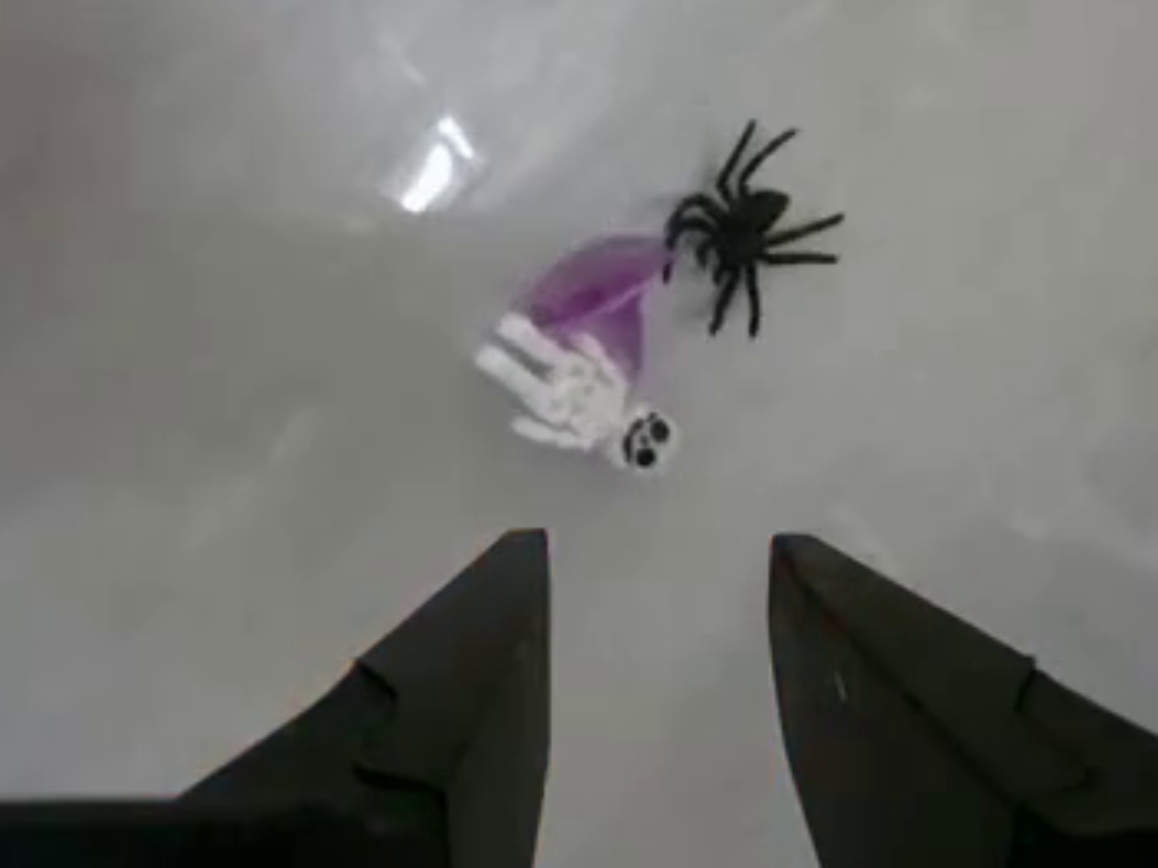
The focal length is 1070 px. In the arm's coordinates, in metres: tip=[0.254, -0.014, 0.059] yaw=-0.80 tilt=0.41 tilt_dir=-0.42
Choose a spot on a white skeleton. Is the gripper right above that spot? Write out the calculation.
White skeleton: at (575, 391)
Where the gripper would land: (478, 441)
Gap right in the picture ~ 0.016 m
Gap up in the picture ~ 0.007 m
Picture right, in the arm's axes = (cos(yaw), sin(yaw)) = (cos(-0.80), sin(-0.80)) = (0.697, -0.717)
Picture up, in the arm's axes = (-sin(yaw), cos(yaw)) = (0.717, 0.697)
Move = gap right * picture right + gap up * picture up = 0.016 * (0.697, -0.717) + 0.007 * (0.717, 0.697) = (0.016, -0.007) m
Target = tip + move = (0.254, -0.014) + (0.016, -0.007) = (0.270, -0.021) m
Distance to move = sqrt(0.016**2 + (-0.007)**2) = 0.017 m
Lined up (within 0.02 m)? 0.017 < 0.02, so yes
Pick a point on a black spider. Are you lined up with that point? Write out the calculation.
Black spider: at (747, 226)
Where the gripper would land: (478, 441)
Gap right in the picture ~ 0.045 m
Gap up in the picture ~ 0.032 m
Picture right, in the arm's axes = (cos(yaw), sin(yaw)) = (cos(-0.80), sin(-0.80)) = (0.697, -0.717)
Picture up, in the arm's axes = (-sin(yaw), cos(yaw)) = (0.717, 0.697)
Move = gap right * picture right + gap up * picture up = 0.045 * (0.697, -0.717) + 0.032 * (0.717, 0.697) = (0.054, -0.010) m
Target = tip + move = (0.254, -0.014) + (0.054, -0.010) = (0.308, -0.024) m
Distance to move = sqrt(0.054**2 + (-0.010)**2) = 0.055 m
Lined up (within 0.02 m)? 0.055 >= 0.02, so no
